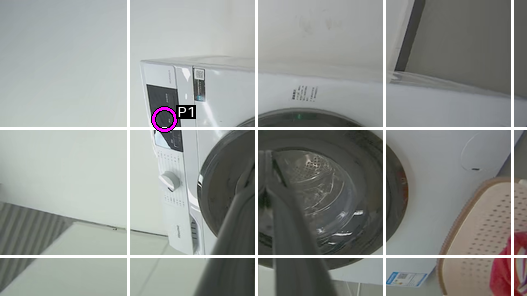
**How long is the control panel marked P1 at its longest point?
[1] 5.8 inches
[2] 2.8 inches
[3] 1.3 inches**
1

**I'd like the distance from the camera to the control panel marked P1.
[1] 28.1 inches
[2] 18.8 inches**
2

